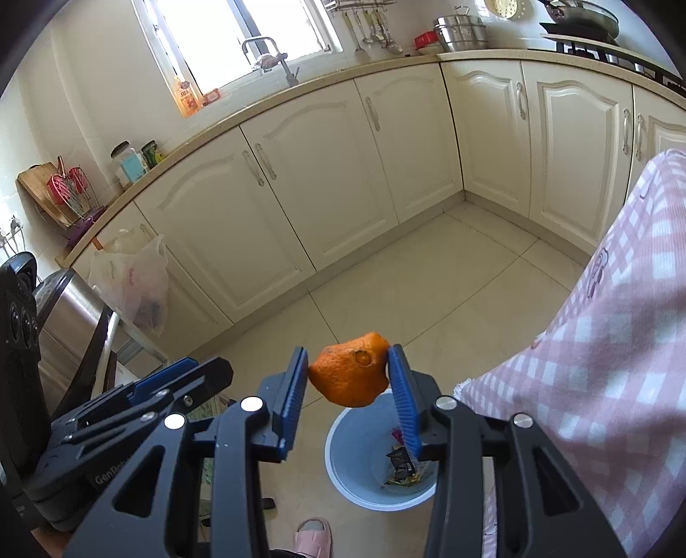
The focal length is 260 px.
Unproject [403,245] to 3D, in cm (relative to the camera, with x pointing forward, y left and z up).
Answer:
(115.7, -25.4, 18.6)

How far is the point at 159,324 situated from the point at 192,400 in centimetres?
90.3

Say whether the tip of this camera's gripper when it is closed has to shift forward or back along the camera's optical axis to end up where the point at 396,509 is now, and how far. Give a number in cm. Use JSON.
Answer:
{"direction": "forward", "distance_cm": 19.0}

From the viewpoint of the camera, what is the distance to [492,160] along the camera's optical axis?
3.004 ft

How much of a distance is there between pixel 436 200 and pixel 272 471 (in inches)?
50.99

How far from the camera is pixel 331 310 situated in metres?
1.04

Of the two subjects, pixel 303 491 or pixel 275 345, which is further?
pixel 275 345

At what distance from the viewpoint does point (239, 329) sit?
109.1 centimetres

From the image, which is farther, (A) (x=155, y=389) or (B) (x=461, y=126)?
(B) (x=461, y=126)

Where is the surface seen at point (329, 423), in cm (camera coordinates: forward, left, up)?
(72.7, 5.2, -41.1)

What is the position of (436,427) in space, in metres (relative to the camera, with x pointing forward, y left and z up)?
(0.069, -0.027, -0.043)

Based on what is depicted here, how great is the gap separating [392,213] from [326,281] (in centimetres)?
41.8

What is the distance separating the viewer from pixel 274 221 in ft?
2.95

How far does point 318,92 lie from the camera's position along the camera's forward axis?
27.33 inches

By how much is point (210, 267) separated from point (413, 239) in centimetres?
86.4

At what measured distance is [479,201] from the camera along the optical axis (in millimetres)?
1142

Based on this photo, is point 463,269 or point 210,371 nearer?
point 210,371

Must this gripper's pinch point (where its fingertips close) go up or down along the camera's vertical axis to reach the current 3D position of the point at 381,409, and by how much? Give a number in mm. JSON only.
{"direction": "down", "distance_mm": 221}

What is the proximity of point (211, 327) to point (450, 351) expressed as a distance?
934 millimetres

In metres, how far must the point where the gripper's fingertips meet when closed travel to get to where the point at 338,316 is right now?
0.88

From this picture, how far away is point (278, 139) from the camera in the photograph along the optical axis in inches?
29.06

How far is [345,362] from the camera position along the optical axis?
11.5 cm

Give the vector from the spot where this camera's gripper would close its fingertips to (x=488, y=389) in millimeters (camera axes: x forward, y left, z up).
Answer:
(78, -130, -58)

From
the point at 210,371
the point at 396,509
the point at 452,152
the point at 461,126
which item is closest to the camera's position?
the point at 210,371

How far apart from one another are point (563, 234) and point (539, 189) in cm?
20.0

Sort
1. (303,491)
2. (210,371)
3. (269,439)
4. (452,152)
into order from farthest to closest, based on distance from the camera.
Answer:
(452,152) → (303,491) → (210,371) → (269,439)

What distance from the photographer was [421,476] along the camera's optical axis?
1.572 ft
